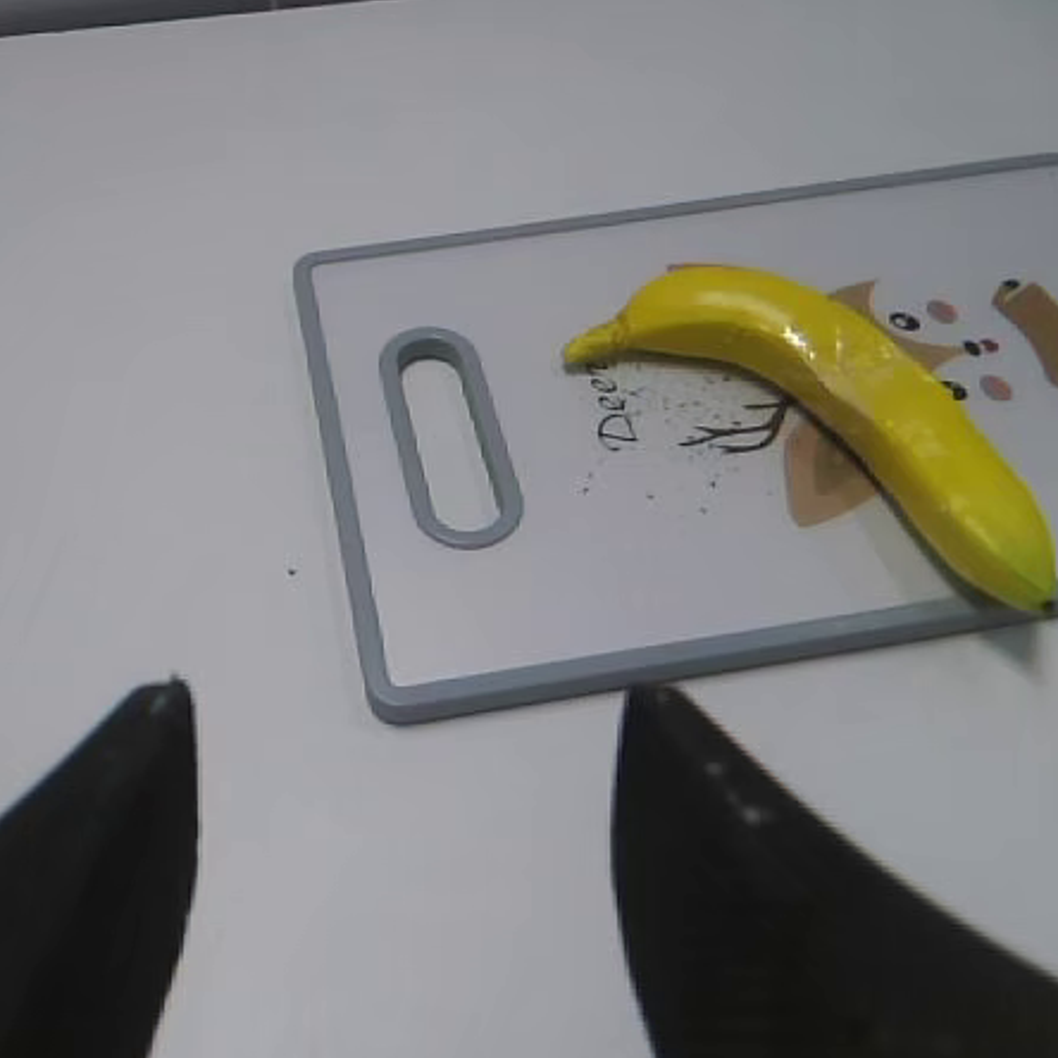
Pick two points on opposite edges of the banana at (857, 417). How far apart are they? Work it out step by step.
True size ≈ 16.2 cm
Opposite edges: (635, 295), (1044, 520)
Size in the image = √((1044 - 635)² + (520 - 295)²) = 467 px
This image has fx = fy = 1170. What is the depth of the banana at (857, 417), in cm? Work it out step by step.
Depth = focal length × true size / size in the image = 1170 × 16.2 / 467 = 40.6 cm
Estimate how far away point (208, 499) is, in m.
0.439
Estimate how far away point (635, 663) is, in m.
0.378
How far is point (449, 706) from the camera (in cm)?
37.5
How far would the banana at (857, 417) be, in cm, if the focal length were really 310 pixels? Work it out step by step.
Depth = focal length × true size / size in the image = 310 × 16.2 / 467 = 10.8 cm
